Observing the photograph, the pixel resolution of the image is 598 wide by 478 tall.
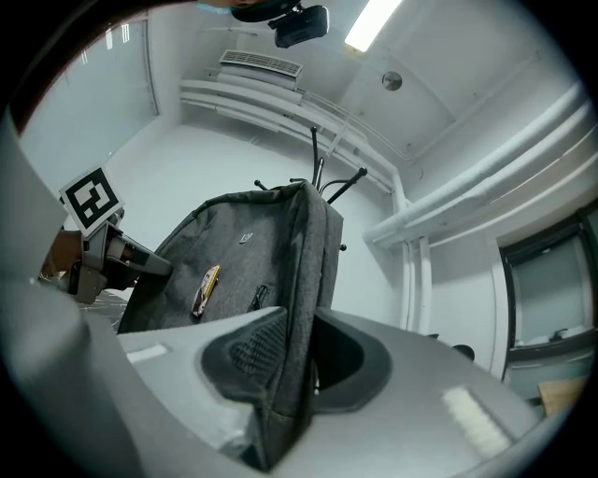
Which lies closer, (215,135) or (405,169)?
(215,135)

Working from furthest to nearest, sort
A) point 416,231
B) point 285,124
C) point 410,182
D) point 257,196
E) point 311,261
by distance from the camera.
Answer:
point 410,182 → point 285,124 → point 416,231 → point 257,196 → point 311,261

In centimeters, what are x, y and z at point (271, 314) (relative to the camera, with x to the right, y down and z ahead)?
(-2.0, 5.5, 9.2)

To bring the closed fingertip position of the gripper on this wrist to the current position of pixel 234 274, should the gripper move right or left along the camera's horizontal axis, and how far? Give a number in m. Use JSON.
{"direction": "left", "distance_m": 0.070}

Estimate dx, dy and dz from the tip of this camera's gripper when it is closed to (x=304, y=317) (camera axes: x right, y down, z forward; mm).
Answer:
(10, 7, -10)

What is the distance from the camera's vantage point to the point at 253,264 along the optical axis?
0.15m

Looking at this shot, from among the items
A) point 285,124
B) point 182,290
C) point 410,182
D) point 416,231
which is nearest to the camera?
point 182,290

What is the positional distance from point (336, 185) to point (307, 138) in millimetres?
632

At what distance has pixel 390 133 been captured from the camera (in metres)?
1.45

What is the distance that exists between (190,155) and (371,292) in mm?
2338

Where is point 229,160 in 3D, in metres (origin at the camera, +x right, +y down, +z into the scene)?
(-0.716, -0.790, 1.240)

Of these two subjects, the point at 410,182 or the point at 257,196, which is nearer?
the point at 257,196

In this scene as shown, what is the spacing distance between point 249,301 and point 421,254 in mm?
1497

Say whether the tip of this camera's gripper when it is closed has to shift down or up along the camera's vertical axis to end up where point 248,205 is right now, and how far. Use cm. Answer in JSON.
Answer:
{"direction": "up", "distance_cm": 10.8}

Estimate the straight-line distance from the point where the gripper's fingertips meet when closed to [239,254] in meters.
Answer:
0.10

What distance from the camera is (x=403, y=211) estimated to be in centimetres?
105.1

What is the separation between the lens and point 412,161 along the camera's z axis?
1441mm

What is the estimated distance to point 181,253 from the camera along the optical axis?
177 mm

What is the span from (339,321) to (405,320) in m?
1.41

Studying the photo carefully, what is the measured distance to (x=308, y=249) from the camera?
0.12 meters

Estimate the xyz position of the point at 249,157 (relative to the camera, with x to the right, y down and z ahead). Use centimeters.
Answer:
(-53.0, -85.6, 133.3)

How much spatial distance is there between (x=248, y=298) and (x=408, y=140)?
244.0cm

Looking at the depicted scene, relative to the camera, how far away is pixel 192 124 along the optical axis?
124.1 cm

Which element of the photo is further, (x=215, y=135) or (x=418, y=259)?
(x=215, y=135)

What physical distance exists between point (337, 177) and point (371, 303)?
1.51 meters

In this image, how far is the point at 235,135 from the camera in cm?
137.8

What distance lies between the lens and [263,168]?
4.396ft
